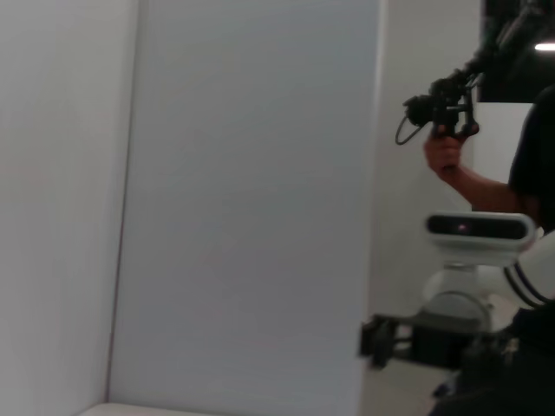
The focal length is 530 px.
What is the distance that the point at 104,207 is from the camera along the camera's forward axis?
790 millimetres

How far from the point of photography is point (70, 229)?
2.313 feet

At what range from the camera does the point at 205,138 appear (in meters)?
0.831

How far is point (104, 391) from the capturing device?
0.830 m

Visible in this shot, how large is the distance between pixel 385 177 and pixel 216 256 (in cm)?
103.8

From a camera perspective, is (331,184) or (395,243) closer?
(331,184)

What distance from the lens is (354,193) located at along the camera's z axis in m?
0.792

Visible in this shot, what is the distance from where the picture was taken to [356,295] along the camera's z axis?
782 millimetres

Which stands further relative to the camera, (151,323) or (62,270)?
(151,323)

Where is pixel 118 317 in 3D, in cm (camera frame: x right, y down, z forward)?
(-24.1, 16.9, 83.5)

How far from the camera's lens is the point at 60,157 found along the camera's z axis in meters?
0.670

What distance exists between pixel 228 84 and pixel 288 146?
0.138 m

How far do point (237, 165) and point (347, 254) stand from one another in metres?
0.218

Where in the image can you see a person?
(451, 156)

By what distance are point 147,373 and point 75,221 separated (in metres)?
0.271

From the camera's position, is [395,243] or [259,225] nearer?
[259,225]

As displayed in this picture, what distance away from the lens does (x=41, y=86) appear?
2.049 feet

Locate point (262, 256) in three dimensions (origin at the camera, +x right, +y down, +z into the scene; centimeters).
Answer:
(-1.5, 7.0, 80.7)
